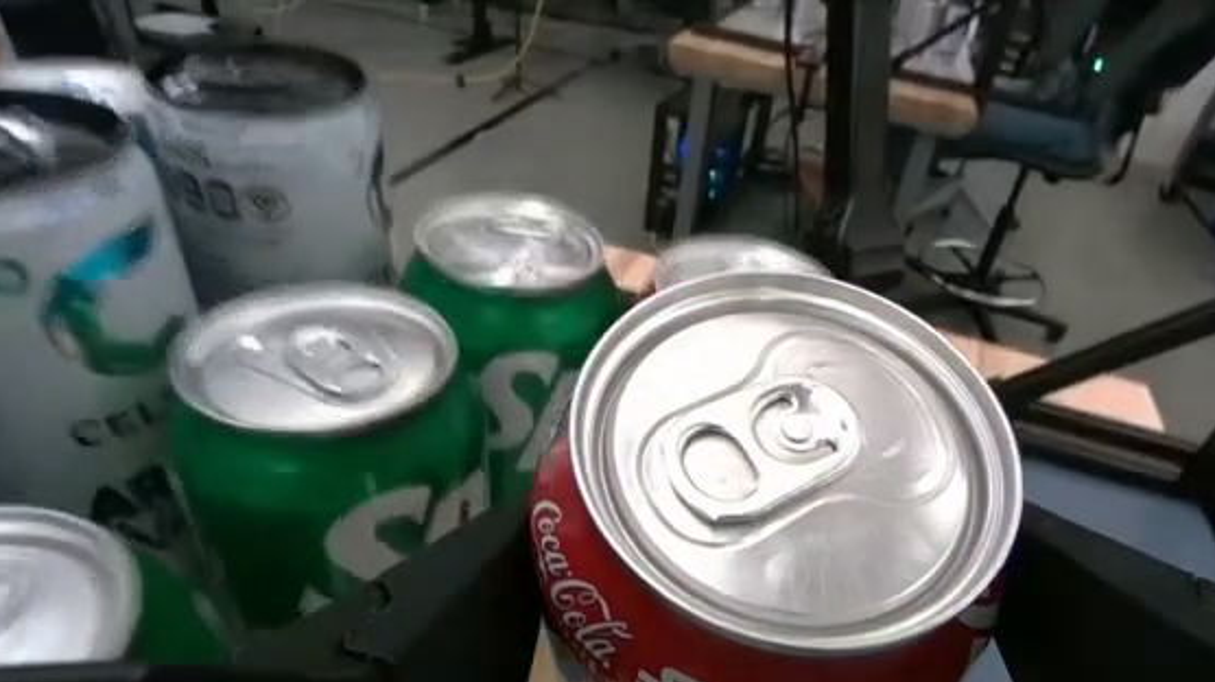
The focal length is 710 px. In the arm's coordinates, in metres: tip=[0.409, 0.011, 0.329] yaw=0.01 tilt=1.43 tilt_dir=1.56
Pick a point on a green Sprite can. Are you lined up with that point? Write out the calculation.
Green Sprite can: pixel (90, 602)
Going straight down, the gripper lands at: (762, 524)
Offset right in the picture ≈ -0.098 m
Offset up in the picture ≈ -0.010 m
Picture right, in the arm's axes = (cos(yaw), sin(yaw)) = (cos(0.01), sin(0.01)) = (1.000, 0.010)
Picture up, in the arm's axes = (-sin(yaw), cos(yaw)) = (-0.010, 1.000)
Move = offset right * picture right + offset up * picture up = -0.098 * (1.000, 0.010) + (-0.010) * (-0.010, 1.000) = (-0.098, -0.011) m
Target = tip + move = (0.409, 0.011) + (-0.098, -0.011) = (0.311, 0.000) m
Length of the move = sqrt((-0.098)^2 + (-0.011)^2) = 0.099 m
Lined up (within 0.02 m)? 0.099 >= 0.02, so no
